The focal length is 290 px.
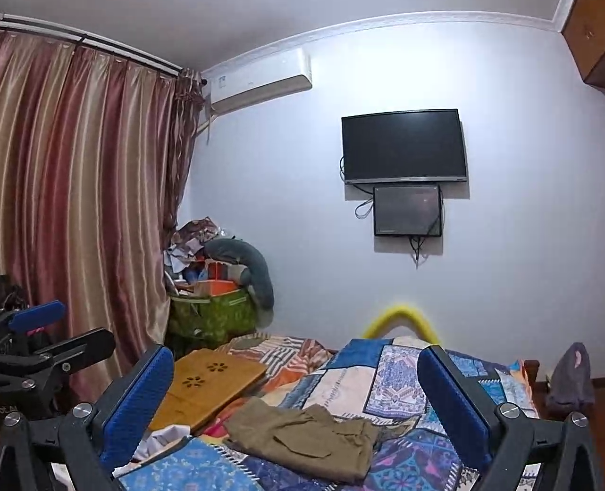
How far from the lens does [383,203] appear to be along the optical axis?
5.282ft

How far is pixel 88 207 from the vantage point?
4.620ft

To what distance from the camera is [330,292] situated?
6.013 ft

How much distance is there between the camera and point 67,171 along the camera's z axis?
1.27 metres

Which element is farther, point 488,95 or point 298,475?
point 488,95

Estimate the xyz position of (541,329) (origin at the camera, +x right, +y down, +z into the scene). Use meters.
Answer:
(1.434, 0.461, 1.255)

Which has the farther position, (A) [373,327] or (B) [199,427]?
(A) [373,327]

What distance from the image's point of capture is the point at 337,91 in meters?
1.77

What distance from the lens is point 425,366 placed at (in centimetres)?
11.4

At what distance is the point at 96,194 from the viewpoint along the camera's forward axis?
4.807 feet

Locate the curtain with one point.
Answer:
(43, 201)

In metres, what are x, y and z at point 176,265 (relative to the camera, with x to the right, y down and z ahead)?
(-0.889, 0.135, 1.924)

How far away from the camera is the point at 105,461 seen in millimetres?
57

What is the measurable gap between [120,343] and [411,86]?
2.42 metres

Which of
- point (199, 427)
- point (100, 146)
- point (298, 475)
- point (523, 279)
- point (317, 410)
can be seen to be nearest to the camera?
point (298, 475)

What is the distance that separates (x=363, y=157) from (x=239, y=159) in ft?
3.15

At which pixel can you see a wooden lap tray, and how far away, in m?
(208,387), 0.834 m

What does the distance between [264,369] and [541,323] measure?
1.59 meters

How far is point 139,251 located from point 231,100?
4.318ft
